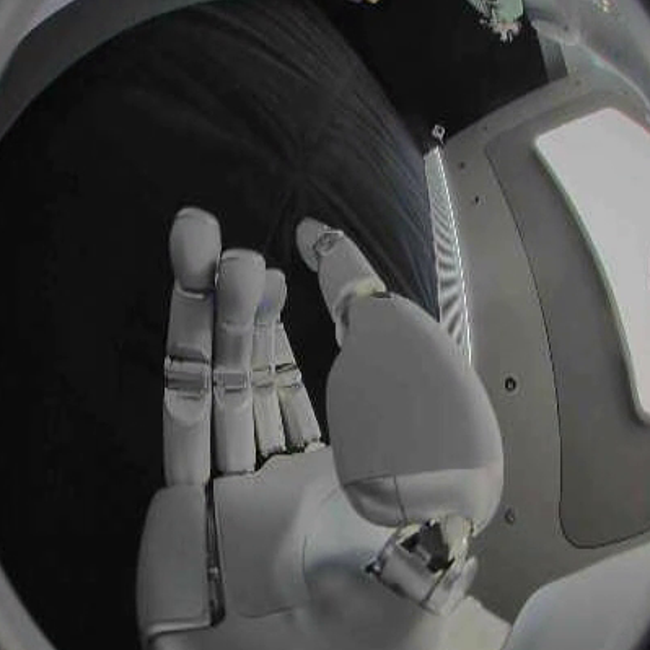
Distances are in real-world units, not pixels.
> How far do you reckon the spot at pixel (x=134, y=277) is from the spot at pixel (x=347, y=186)? Round it.
1.01 metres
> Work out how far the spot at pixel (x=134, y=277) is from the camera's viewpoint. Round it.
0.41 metres
> Tell me whether the spot at pixel (x=259, y=238) is closer to the camera than the spot at pixel (x=347, y=186). (yes/no)
Yes
